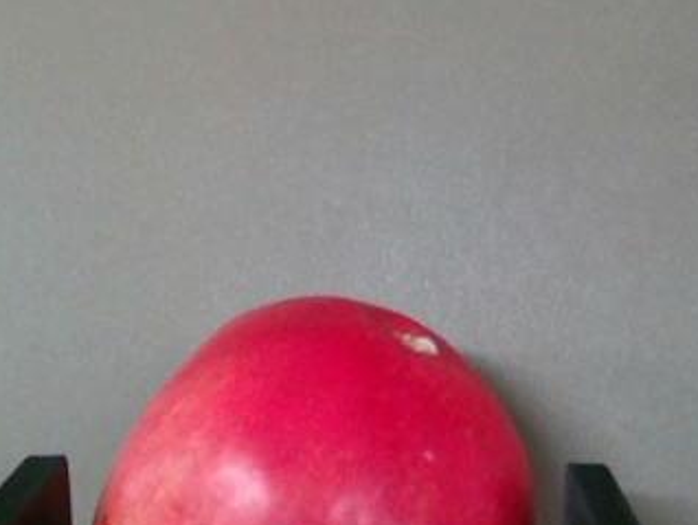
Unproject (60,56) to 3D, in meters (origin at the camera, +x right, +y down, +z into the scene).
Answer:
(-0.087, -0.063, 0.254)

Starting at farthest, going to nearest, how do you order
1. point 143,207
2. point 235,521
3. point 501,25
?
point 143,207 → point 501,25 → point 235,521

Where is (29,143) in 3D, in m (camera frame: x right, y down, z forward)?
(-0.094, -0.035, 0.251)

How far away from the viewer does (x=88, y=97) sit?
0.247m

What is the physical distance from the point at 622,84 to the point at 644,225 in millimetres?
35

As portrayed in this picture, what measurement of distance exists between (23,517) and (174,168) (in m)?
0.115

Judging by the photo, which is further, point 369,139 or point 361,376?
point 369,139

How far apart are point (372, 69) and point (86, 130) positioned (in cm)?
8.6

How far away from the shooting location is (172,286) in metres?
0.225

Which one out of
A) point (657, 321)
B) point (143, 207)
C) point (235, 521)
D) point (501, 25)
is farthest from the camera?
point (143, 207)

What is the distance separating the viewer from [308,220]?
216mm

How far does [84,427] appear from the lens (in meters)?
0.224

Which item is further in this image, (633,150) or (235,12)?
(235,12)

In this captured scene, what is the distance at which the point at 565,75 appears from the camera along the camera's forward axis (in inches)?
7.93

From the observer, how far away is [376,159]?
213 mm

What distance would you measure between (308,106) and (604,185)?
0.260 ft

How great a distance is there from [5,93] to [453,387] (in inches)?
7.08

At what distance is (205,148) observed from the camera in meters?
0.230

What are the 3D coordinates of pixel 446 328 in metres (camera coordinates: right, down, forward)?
(0.023, 0.015, 0.199)

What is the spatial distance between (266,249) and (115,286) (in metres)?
0.044

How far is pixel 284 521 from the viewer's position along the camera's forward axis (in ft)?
0.417

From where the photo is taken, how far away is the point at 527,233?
0.197 meters

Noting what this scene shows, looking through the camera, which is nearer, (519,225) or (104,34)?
(519,225)
